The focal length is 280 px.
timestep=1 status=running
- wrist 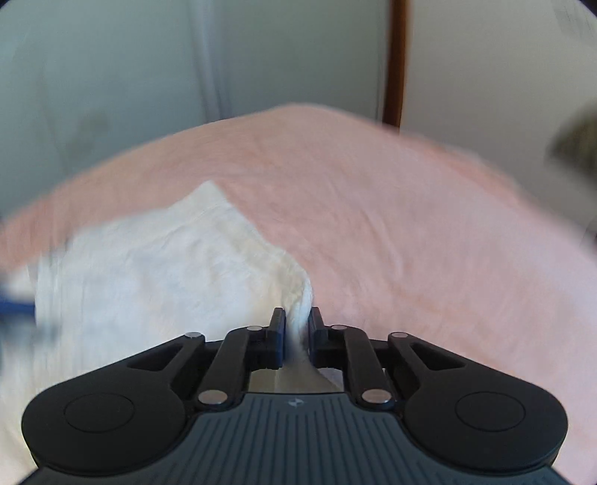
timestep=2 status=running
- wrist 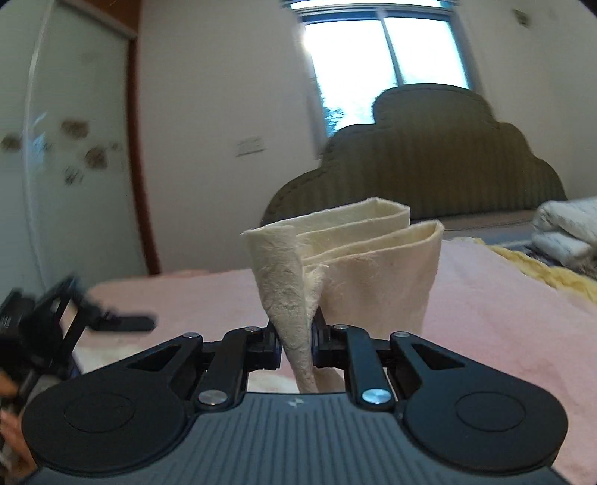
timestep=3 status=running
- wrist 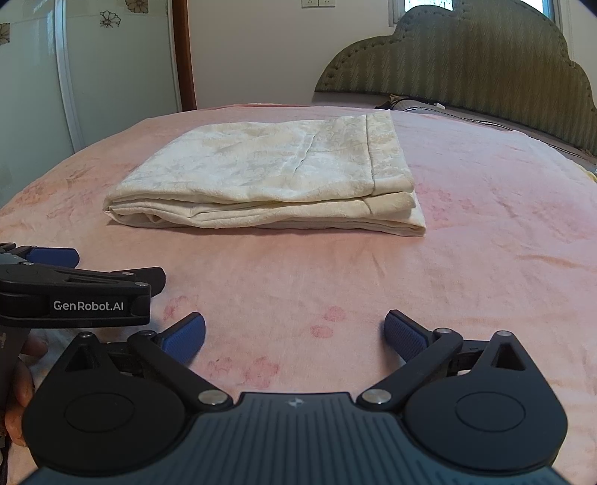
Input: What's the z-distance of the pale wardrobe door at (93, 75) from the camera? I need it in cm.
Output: 71.7
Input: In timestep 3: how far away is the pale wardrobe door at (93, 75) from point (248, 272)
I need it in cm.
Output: 117.5
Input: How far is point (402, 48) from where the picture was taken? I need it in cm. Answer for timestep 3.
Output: 101.1
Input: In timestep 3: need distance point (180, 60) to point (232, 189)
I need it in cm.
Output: 156.7
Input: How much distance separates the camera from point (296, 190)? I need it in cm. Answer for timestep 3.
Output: 21.2
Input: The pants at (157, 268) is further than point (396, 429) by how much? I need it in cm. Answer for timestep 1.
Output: 13.9
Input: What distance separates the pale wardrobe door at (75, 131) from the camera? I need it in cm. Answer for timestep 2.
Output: 100.8
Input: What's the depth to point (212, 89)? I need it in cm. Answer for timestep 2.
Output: 141.6
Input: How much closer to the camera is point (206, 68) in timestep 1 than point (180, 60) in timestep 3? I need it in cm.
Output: 58.8
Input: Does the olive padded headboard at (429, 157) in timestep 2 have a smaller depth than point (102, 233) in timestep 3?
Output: No.
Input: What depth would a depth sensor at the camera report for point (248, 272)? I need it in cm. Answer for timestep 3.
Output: 18.0
